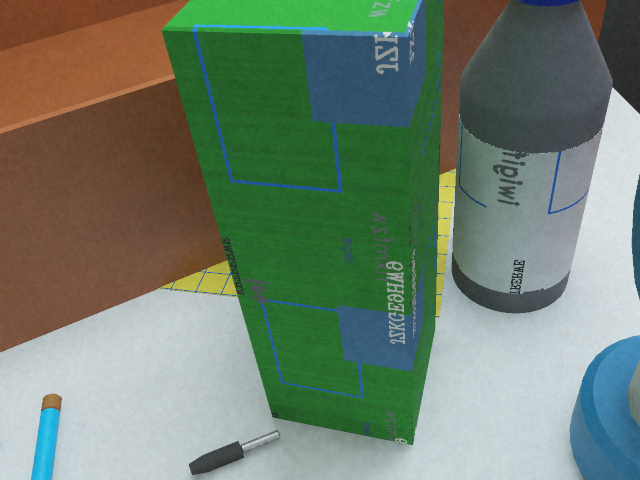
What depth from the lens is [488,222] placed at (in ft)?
0.966

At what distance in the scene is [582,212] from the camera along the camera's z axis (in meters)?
0.298

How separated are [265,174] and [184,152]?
0.140 meters

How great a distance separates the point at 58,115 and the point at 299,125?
0.154 metres

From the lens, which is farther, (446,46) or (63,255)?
(446,46)

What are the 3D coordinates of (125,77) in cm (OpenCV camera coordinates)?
(-16.9, -14.1, 55.7)

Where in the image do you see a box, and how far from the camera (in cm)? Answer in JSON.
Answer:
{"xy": [324, 193], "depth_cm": 19.3}

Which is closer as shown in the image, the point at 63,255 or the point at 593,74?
the point at 593,74

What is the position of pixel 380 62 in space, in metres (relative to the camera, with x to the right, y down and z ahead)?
(0.015, -0.044, 0.158)

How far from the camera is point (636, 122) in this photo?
0.436m

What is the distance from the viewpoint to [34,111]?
20.84 inches

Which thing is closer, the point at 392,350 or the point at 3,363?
the point at 392,350

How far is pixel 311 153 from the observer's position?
18.4cm

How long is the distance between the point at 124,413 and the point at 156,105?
0.484 feet

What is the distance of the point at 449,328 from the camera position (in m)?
0.325

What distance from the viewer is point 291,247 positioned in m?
0.214

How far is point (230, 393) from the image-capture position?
0.310 m

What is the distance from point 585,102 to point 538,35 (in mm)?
32
